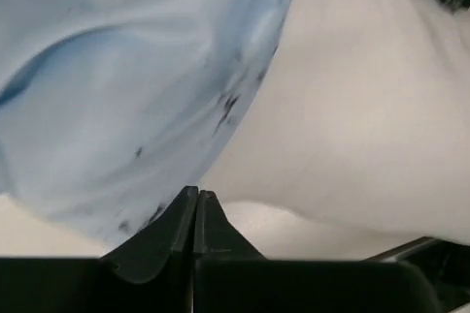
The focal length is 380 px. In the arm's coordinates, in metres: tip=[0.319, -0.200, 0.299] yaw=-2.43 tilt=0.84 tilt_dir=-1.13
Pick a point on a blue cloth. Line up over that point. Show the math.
Blue cloth: at (130, 58)
Spot straight below the gripper: (132, 148)
Error right in the picture ≈ -0.013 m
Error up in the picture ≈ 0.076 m
Picture right, in the arm's axes = (cos(yaw), sin(yaw)) = (cos(-2.43), sin(-2.43)) = (-0.757, -0.653)
Picture up, in the arm's axes = (-sin(yaw), cos(yaw)) = (0.653, -0.757)
Move = error right · picture right + error up · picture up = -0.013 · (-0.757, -0.653) + 0.076 · (0.653, -0.757) = (0.059, -0.049) m
New position = tip + move = (0.319, -0.200) + (0.059, -0.049) = (0.378, -0.249) m
Distance to move = √(0.059² + (-0.049)²) = 0.077 m
Lined up before moving (within 0.02 m)? 0.077 ≥ 0.02, so no
